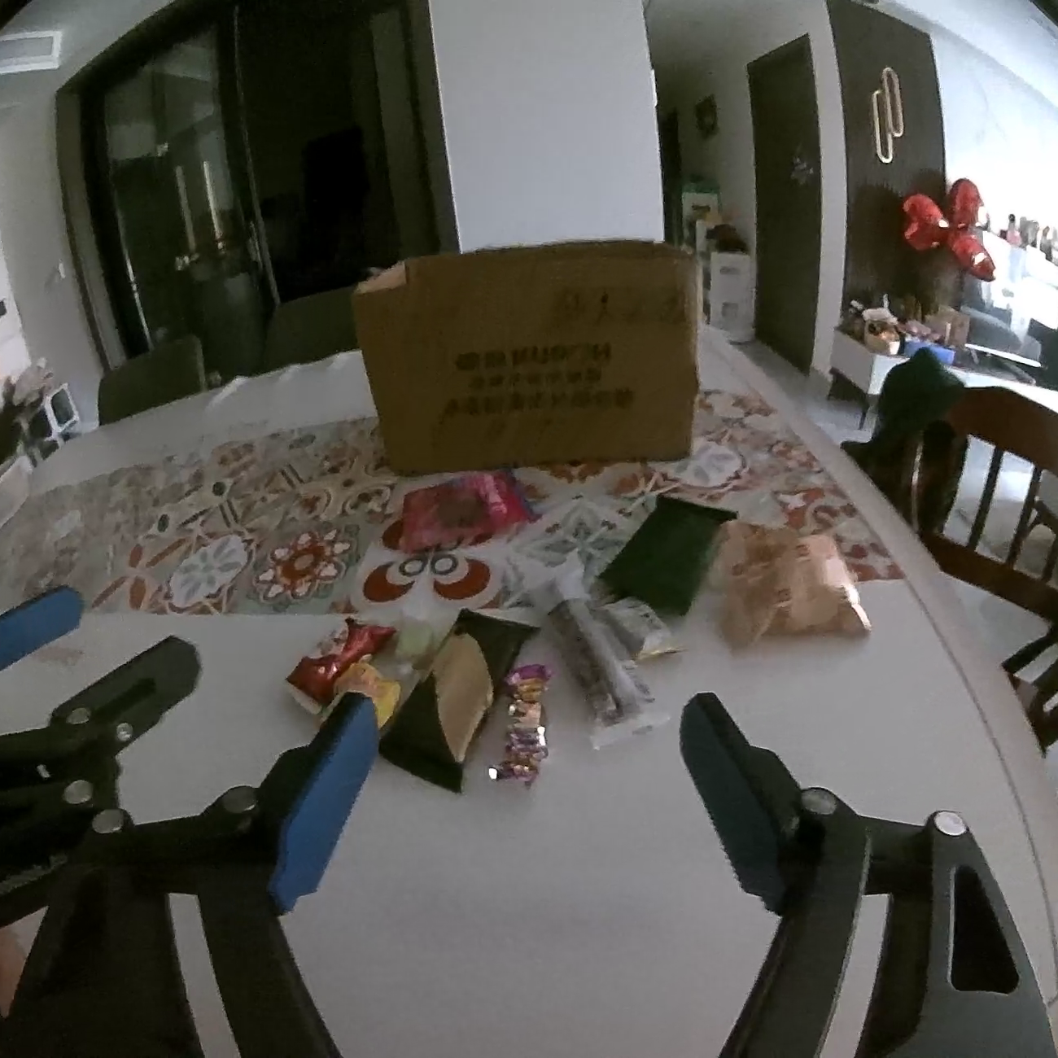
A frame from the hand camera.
### After rotating the picture half a turn, is the dark green packet @ [669, 554] on the left or right of the pink packet @ [460, 508]?
1) right
2) left
2

### Cutting a strip off one side of this photo to lose the pink packet @ [460, 508] but keep the dark green packet @ [669, 554], which side should I cut, right or left?
1) right
2) left
2

### Scanning the photo bottom row first and moving up, which gets encountered later, the purple candy @ [522, 719] or the pink packet @ [460, 508]?
1) the purple candy
2) the pink packet
2

